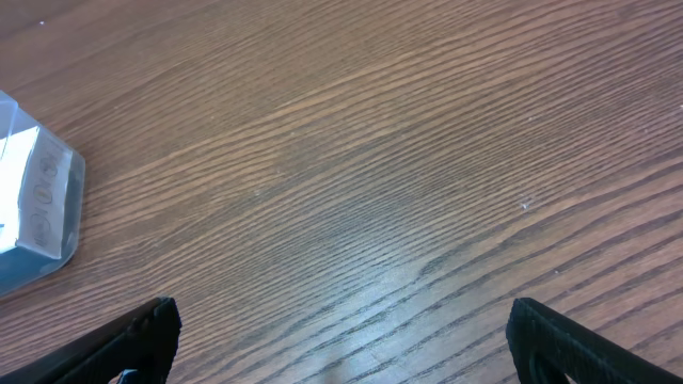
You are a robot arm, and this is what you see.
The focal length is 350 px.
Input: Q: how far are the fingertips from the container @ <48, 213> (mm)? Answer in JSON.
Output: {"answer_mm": 253}
